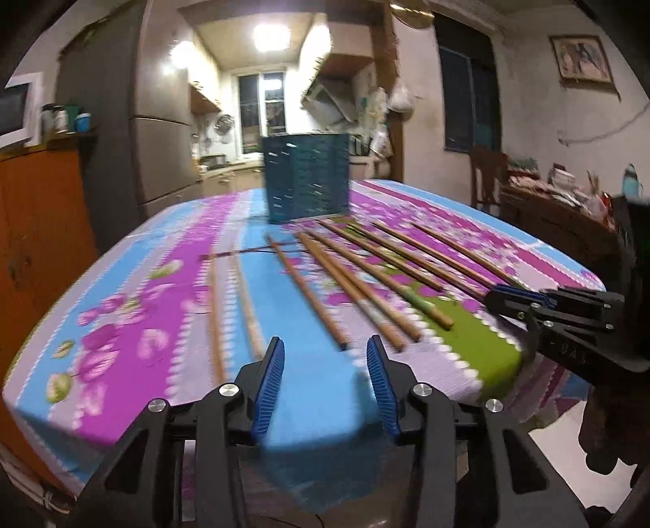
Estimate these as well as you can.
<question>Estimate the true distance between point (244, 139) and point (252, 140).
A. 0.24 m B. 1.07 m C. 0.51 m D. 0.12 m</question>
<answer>D.</answer>
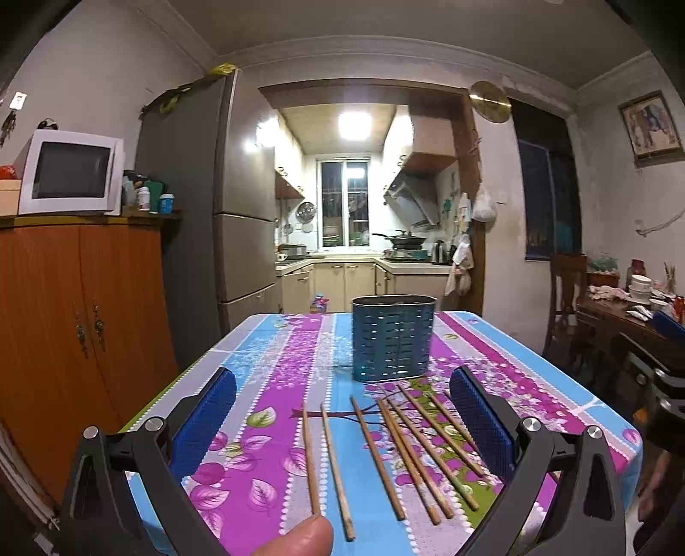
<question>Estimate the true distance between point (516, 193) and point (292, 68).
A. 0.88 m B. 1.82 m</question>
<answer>B.</answer>
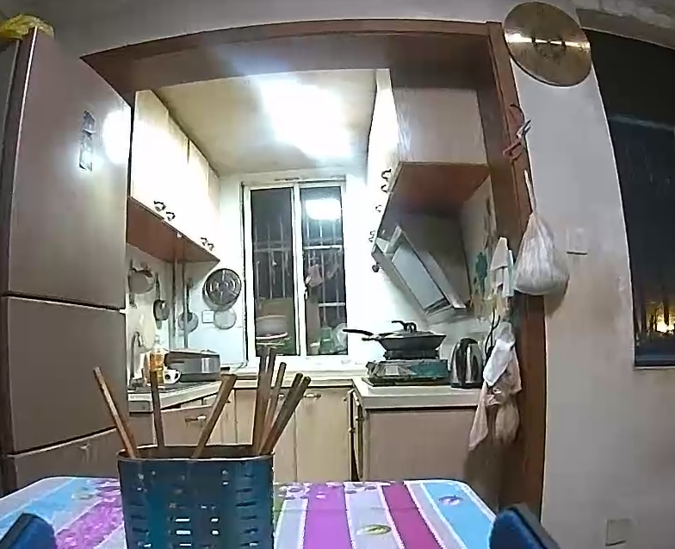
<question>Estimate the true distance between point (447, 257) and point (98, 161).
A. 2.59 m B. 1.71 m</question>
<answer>B.</answer>
